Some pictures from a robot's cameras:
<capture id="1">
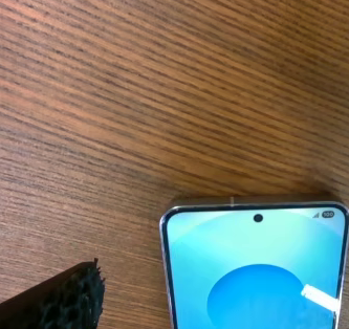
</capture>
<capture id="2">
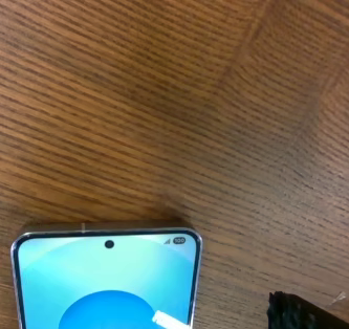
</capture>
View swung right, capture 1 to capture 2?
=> yes
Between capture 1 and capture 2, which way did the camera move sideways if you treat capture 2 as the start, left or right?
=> left
